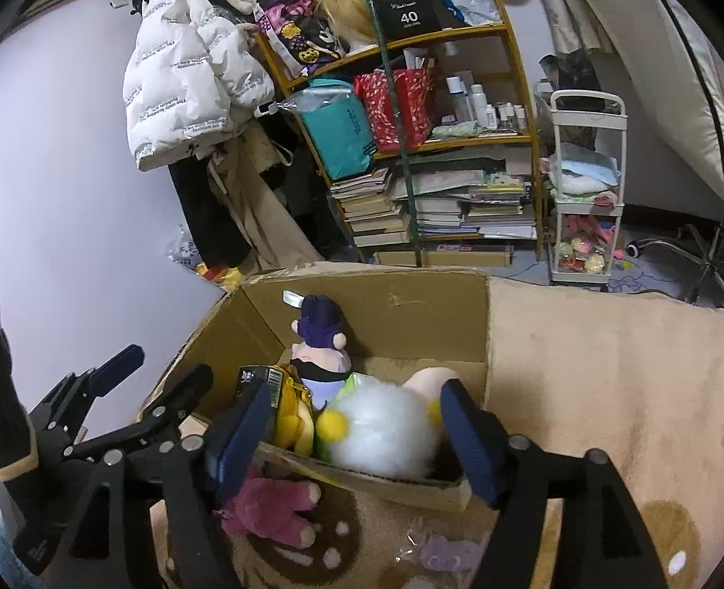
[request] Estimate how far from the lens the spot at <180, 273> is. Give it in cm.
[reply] Maybe 107.7 cm.
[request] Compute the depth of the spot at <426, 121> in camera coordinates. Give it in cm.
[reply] Its depth is about 73.8 cm.
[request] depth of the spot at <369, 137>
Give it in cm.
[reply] Around 80.2 cm.
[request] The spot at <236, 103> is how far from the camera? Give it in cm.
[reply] 67.1 cm or so.
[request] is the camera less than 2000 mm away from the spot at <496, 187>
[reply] yes
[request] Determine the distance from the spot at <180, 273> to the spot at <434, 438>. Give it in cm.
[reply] Roughly 124.3 cm.
